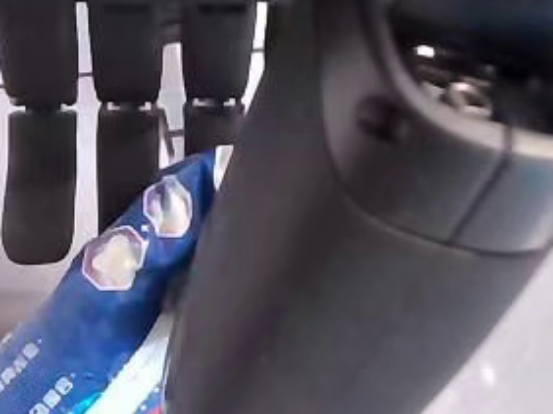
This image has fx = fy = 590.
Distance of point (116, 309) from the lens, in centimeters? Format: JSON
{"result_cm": 9}

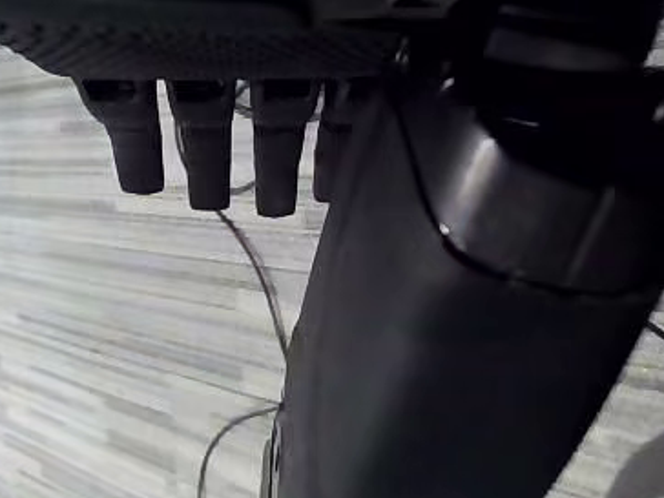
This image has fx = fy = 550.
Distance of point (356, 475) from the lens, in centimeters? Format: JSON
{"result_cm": 8}

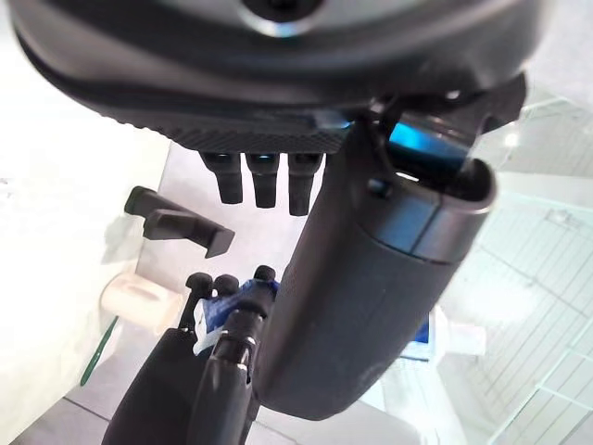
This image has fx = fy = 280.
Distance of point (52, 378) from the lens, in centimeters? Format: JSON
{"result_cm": 47}

